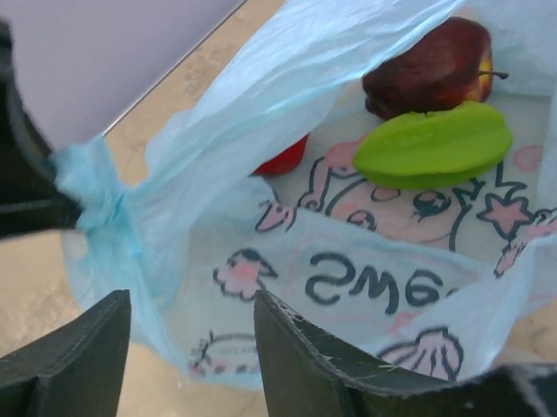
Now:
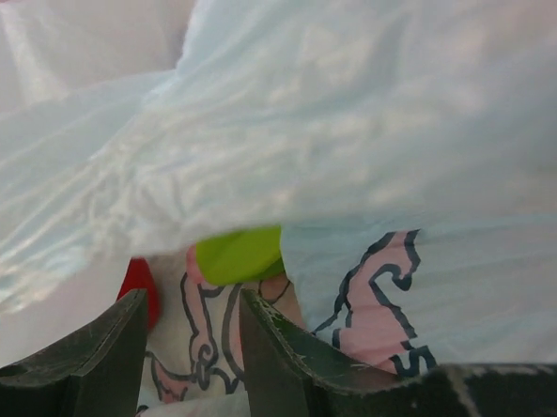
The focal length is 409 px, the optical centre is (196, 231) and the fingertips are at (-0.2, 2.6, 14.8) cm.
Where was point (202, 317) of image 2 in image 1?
[322, 185]
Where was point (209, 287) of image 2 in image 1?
[339, 173]
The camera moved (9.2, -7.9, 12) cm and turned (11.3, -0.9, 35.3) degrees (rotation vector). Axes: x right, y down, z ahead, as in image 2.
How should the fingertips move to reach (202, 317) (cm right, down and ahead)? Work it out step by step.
In image 1: (322, 185)
Lens distortion: small
With the camera's turn undone = (322, 185) rotated by (-11.3, 0.9, -35.3) degrees = (301, 196)
Parallax in y = 196 - 317 = -121 px
Pixels from centre = 196 - 231 = -35 px
Depth = (focal length * move down - pixels from centre * move ahead) / parallax = (409 * (-7.9) - (-35) * 12) / (-121) = (-3231.1 - (-420)) / (-121) = -2811.1 / (-121) = 23.2 cm
Right of the camera = (x - centre x) * depth / focal length = (202 - 196) * 23.2 / 409 = 0.3 cm
Down from the camera = (y - centre y) * depth / focal length = (317 - 231) * 23.2 / 409 = 4.9 cm
From the fingertips = (right, down, depth) - fingertips = (0.3, 4.9, 23.2) - (-0.2, 2.6, 14.8) = (0.5, 2.3, 8.4) cm
Would the fingertips close on that exact spot? no
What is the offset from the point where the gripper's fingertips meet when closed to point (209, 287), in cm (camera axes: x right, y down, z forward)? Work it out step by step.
In image 1: (339, 173)
Lens distortion: small
With the camera's turn undone = (339, 173) rotated by (-11.3, 0.9, -35.3) degrees = (307, 177)
Parallax in y = 177 - 287 = -110 px
Pixels from centre = 177 - 231 = -54 px
Depth = (focal length * move down - pixels from centre * move ahead) / parallax = (409 * (-7.9) - (-54) * 12) / (-110) = (-3231.1 - (-648)) / (-110) = -2583.1 / (-110) = 23.5 cm
Right of the camera = (x - centre x) * depth / focal length = (209 - 196) * 23.5 / 409 = 0.7 cm
Down from the camera = (y - centre y) * depth / focal length = (287 - 231) * 23.5 / 409 = 3.2 cm
From the fingertips = (right, down, depth) - fingertips = (0.7, 3.2, 23.5) - (-0.2, 2.6, 14.8) = (0.9, 0.6, 8.7) cm
Would the fingertips close on that exact spot? no
